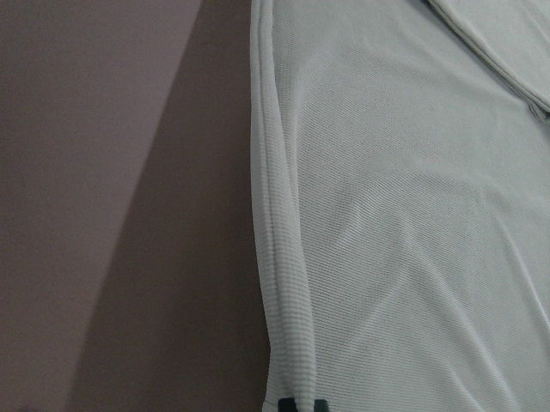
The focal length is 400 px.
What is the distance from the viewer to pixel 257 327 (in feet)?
0.79

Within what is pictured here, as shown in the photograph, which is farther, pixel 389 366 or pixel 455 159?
pixel 455 159

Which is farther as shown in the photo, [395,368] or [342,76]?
[342,76]

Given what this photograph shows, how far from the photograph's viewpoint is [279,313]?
0.16 metres

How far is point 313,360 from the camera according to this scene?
0.16 meters

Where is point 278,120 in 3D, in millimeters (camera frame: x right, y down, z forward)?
(2, -46, 210)

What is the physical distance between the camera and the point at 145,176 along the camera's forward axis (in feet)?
0.72

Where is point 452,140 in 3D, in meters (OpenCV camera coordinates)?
(0.167, -0.064, 0.377)

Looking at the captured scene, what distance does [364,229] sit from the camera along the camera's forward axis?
299mm

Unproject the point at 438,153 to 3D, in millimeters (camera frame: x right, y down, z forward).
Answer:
(148, -50, 362)

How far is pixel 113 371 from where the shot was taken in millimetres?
196

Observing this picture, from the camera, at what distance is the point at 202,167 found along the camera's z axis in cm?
23.8

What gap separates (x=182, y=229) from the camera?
0.23 m

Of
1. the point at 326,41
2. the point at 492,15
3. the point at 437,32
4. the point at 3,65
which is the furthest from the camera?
the point at 492,15

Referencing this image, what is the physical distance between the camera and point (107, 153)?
212 millimetres

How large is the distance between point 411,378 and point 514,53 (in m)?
0.39

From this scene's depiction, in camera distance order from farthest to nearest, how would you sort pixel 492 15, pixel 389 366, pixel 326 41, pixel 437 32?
pixel 492 15, pixel 437 32, pixel 326 41, pixel 389 366

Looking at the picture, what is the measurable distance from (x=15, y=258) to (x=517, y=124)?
1.595 feet

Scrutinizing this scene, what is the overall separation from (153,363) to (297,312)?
91 millimetres

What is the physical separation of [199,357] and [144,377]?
0.03 m

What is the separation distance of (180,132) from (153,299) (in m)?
0.10
